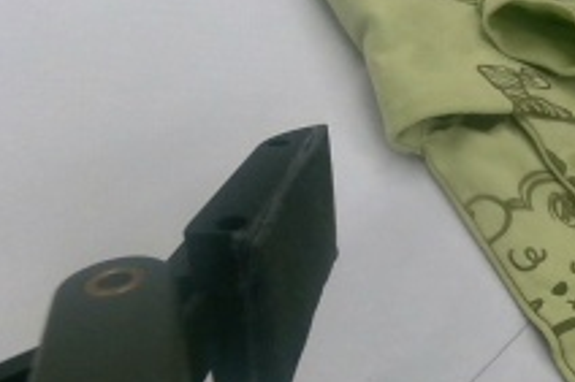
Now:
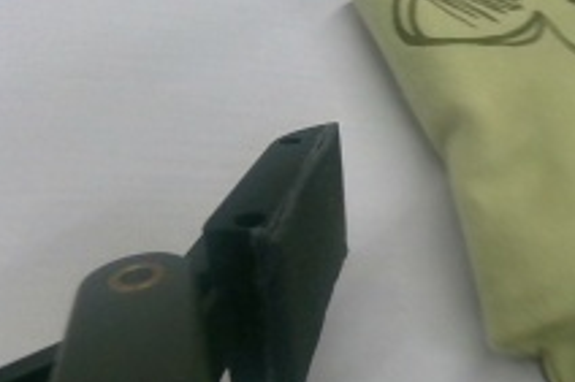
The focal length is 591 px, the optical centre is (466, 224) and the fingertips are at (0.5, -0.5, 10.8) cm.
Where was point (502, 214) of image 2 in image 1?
[393, 68]
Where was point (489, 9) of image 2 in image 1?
out of view
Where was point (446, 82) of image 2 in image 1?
[359, 3]
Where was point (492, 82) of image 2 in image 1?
[387, 1]
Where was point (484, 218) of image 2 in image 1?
[382, 70]
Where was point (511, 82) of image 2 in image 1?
[399, 2]
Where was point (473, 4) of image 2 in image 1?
out of view
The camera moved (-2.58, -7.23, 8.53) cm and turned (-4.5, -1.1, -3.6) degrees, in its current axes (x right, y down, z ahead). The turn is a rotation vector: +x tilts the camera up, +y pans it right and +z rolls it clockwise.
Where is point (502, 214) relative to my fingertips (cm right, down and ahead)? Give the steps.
Match in image 1: (393, 68)
Lens distortion: small
Without the rotation = (393, 68) rotated by (4.5, 1.1, 3.6) degrees = (414, 14)
Parallax in y = 14 - 214 = -200 px
Pixels from centre = 14 - 224 = -210 px
Depth = (focal length * move down - pixels from centre * move ahead) / parallax = (591 * (-7.23) - (-210) * 8.53) / (-200) = (-4272.93 - (-1791.3)) / (-200) = -2481.63 / (-200) = 12.4 cm
Right of the camera = (x - centre x) * depth / focal length = (502 - 466) * 12.4 / 591 = 0.8 cm
Down from the camera = (y - centre y) * depth / focal length = (214 - 224) * 12.4 / 591 = -0.2 cm
Offset = (right, down, depth) - fingertips = (0.8, -0.2, 12.4) - (0.5, -0.5, 10.8) = (0.3, 0.3, 1.6) cm
Would the fingertips close on that exact spot? maybe
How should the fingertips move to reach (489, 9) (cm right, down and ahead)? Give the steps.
Match in image 1: out of view, so can't triangulate
Estimated depth ≈ 14.9 cm
Right of the camera = (x - centre x) * depth / focal length = (489 - 466) * 14.9 / 591 = 0.6 cm
Down from the camera = (y - centre y) * depth / focal length = (9 - 224) * 14.9 / 591 = -5.4 cm
Offset = (right, down, depth) - fingertips = (0.6, -5.4, 14.9) - (0.5, -0.5, 10.8) = (0.1, -4.9, 4.1) cm
Would the fingertips close on that exact spot? no
